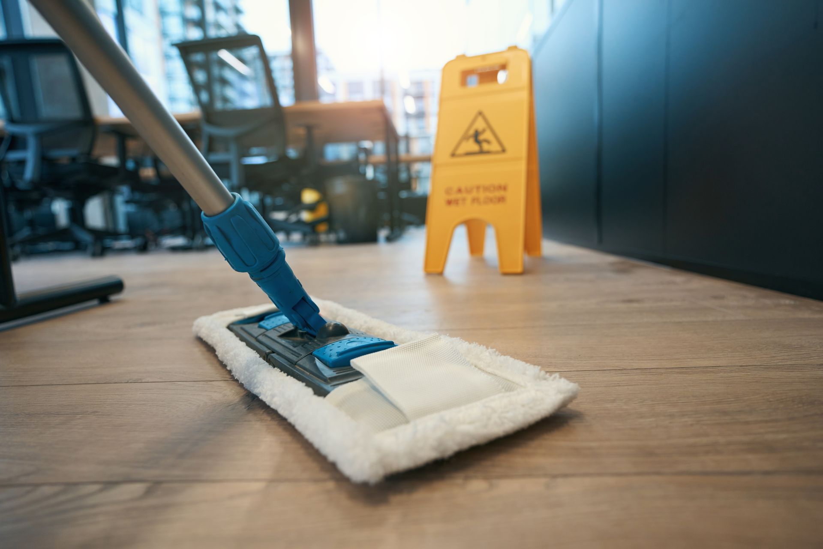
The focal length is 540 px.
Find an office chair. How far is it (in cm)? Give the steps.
Position in the image: (264, 137)
Endpoints: (187, 43), (349, 240)
Size in the image = sqrt((349 - 187)**2 + (240 - 43)**2) = 255 px
Actual size ~ 105.8 cm
Depth = focal length * actual size / size in the image = 540 * 105.8 / 255 = 224.0 cm
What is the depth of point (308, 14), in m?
3.128
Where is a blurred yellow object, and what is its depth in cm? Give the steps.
Position in the image: (485, 160)
Endpoints: (482, 254), (490, 54)
Size in the image = sqrt((490 - 482)**2 + (254 - 54)**2) = 200 px
Actual size ~ 49.3 cm
Depth = focal length * actual size / size in the image = 540 * 49.3 / 200 = 133.1 cm
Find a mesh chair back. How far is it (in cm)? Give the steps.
Position in the image: (235, 93)
Endpoints: (207, 39), (278, 155)
Size in the image = sqrt((278 - 207)**2 + (155 - 39)**2) = 136 px
Actual size ~ 53.9 cm
Depth = focal length * actual size / size in the image = 540 * 53.9 / 136 = 214.0 cm
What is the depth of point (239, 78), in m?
2.095
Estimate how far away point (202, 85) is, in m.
2.126
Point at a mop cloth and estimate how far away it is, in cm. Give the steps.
Position in the image: (397, 393)
Endpoints: (193, 331), (566, 403)
Size in the image = sqrt((566 - 193)**2 + (403 - 331)**2) = 380 px
Actual size ~ 35.7 cm
Depth = focal length * actual size / size in the image = 540 * 35.7 / 380 = 50.7 cm
